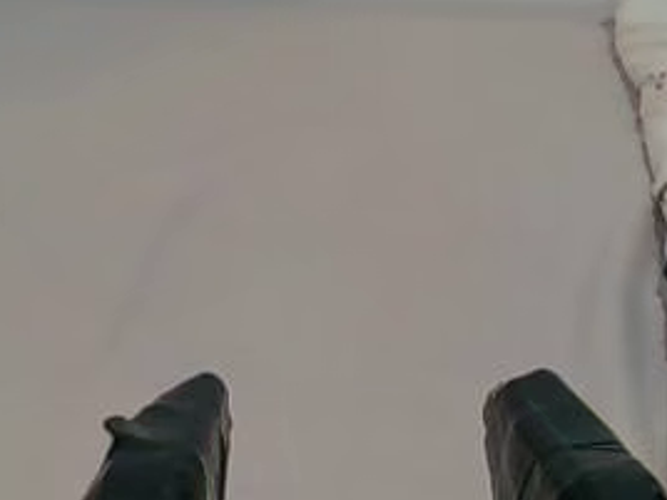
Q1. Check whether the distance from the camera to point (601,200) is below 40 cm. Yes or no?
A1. No.

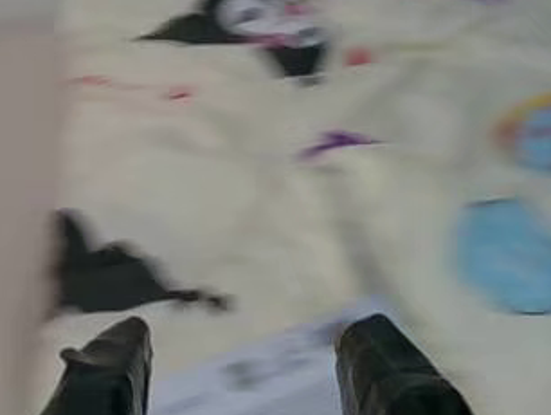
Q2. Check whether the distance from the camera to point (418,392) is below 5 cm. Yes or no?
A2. No.

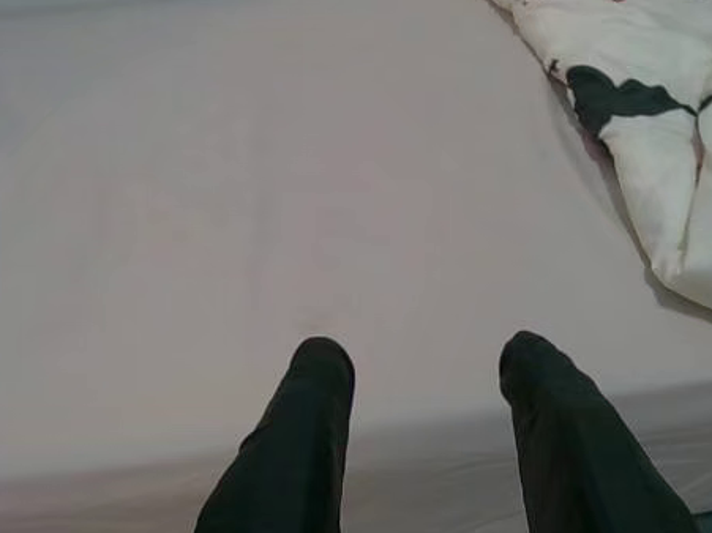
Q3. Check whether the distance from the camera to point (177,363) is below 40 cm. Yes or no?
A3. No.

